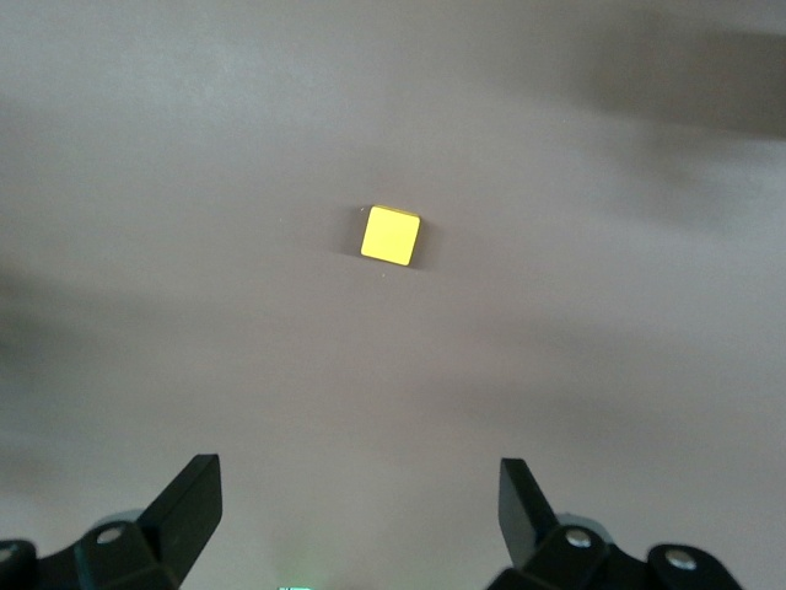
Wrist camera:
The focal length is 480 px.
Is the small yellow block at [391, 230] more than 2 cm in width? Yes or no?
yes
